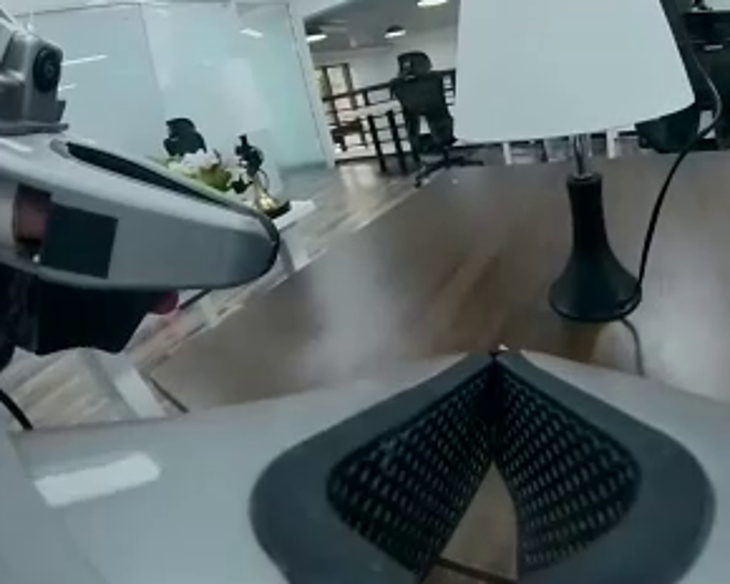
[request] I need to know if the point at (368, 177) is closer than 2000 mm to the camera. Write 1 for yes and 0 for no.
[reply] 0
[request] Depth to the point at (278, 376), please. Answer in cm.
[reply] about 43.2 cm
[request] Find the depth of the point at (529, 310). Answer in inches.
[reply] about 14.7 in
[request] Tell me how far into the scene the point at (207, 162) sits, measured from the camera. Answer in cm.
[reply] about 99.0 cm
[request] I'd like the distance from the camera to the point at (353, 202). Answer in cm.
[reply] about 340.6 cm
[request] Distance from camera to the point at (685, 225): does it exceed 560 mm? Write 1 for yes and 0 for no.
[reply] 0
